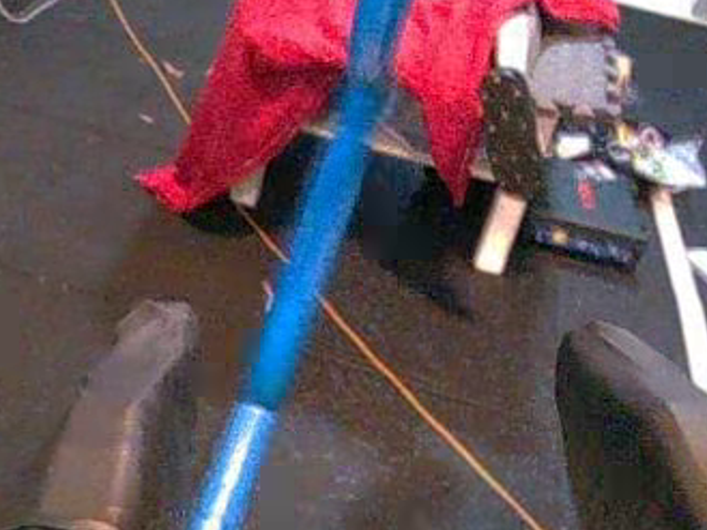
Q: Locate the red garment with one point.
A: (297, 9)
